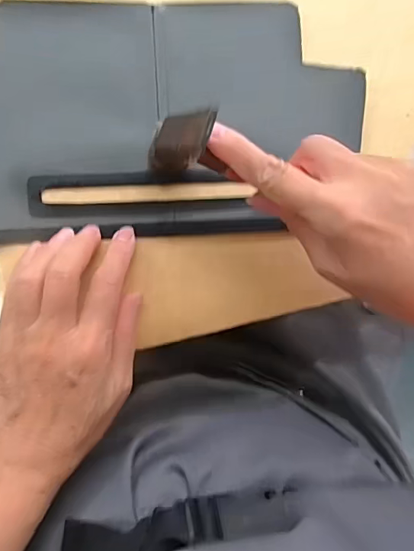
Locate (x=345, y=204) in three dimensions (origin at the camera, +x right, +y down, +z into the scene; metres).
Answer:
(0.069, -0.036, 0.241)

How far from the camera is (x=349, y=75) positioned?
0.33 m

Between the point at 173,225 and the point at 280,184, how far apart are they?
0.319 ft

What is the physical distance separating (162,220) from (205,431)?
144 millimetres

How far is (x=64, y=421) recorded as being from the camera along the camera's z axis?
278 mm

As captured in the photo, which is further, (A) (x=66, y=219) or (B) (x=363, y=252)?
(A) (x=66, y=219)

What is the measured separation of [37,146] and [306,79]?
196 mm

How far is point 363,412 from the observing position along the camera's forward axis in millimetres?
440

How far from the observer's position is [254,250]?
1.095 ft

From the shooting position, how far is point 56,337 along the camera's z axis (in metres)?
0.27

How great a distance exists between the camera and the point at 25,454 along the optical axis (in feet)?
0.90

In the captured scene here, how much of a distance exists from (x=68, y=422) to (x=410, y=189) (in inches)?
8.98

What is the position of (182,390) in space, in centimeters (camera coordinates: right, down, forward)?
(-1.9, 8.4, 35.6)

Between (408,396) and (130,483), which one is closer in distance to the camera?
(130,483)

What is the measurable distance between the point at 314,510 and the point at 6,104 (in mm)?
293

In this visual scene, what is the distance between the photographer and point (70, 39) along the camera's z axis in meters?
0.30

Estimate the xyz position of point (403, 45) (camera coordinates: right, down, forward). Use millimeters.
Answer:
(144, -170, 344)

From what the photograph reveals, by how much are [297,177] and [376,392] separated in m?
0.28

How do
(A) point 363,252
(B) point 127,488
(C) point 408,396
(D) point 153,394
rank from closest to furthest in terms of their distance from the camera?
(A) point 363,252
(B) point 127,488
(D) point 153,394
(C) point 408,396

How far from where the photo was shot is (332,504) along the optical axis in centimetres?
23.6

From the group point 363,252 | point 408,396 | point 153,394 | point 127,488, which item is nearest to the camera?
point 363,252

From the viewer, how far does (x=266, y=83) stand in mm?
328

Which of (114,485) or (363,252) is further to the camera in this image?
(114,485)
